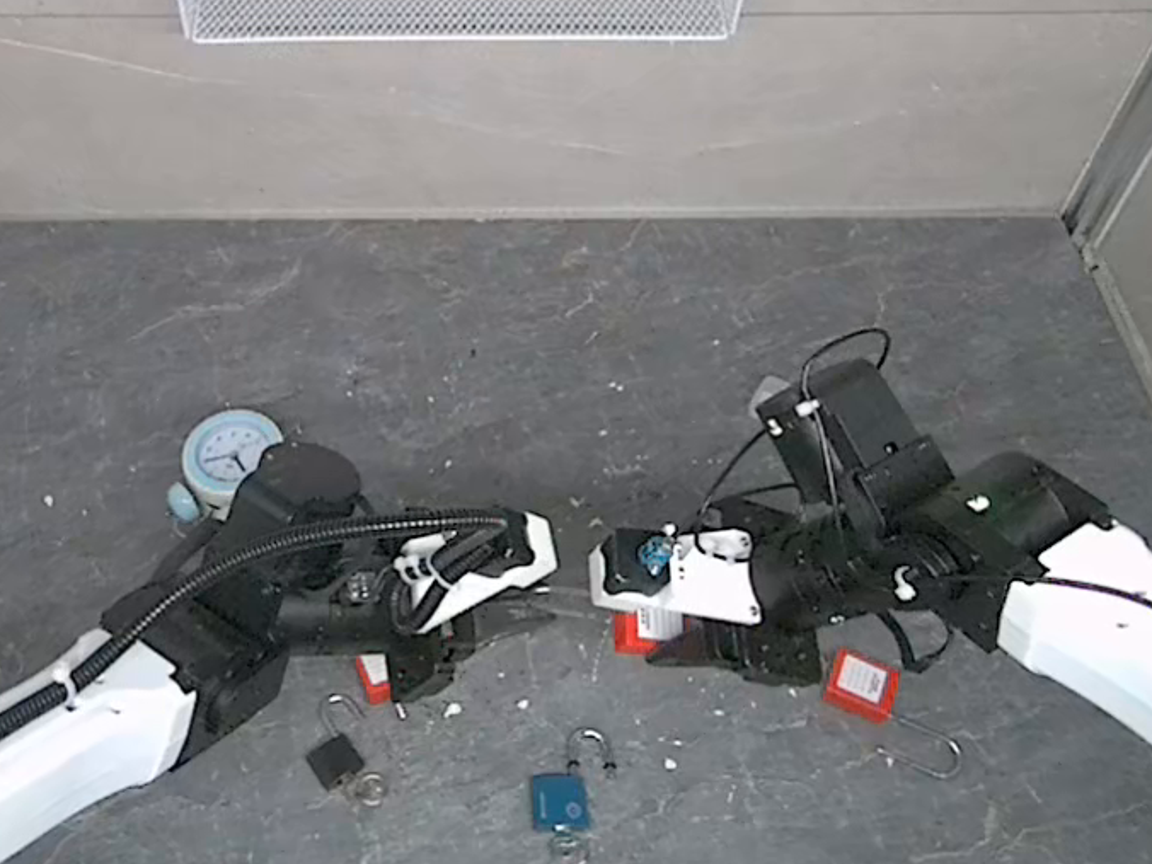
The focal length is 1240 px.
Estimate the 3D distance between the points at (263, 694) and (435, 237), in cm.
65.1
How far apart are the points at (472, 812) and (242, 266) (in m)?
0.565
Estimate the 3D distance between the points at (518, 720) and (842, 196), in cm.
65.1
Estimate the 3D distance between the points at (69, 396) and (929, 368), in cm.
77.6
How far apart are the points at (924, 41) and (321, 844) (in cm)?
84.1
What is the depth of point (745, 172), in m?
1.232
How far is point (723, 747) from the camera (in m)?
0.903
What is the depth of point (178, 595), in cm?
64.4
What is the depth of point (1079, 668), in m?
0.529
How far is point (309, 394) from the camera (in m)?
1.104
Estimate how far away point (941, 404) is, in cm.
110.4
